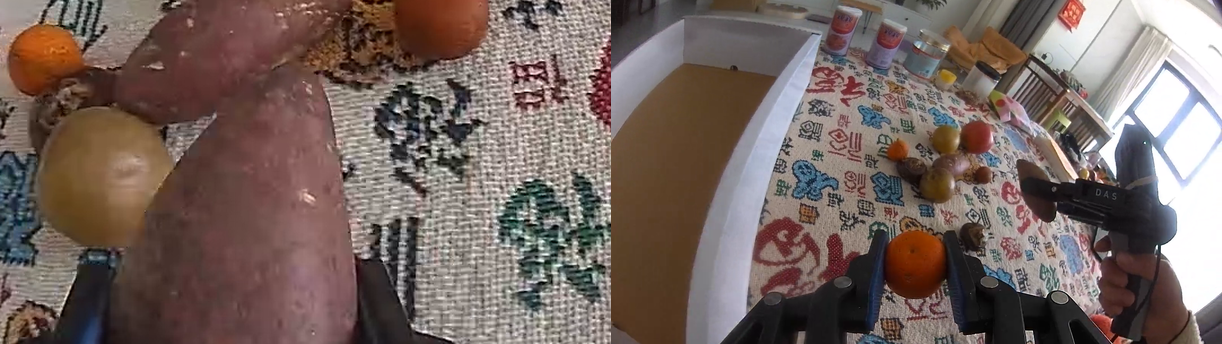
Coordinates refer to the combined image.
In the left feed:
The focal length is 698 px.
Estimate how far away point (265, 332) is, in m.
0.089
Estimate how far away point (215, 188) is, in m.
0.100
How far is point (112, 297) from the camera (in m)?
0.103
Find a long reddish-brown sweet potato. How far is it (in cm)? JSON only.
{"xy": [233, 318], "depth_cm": 8.9}
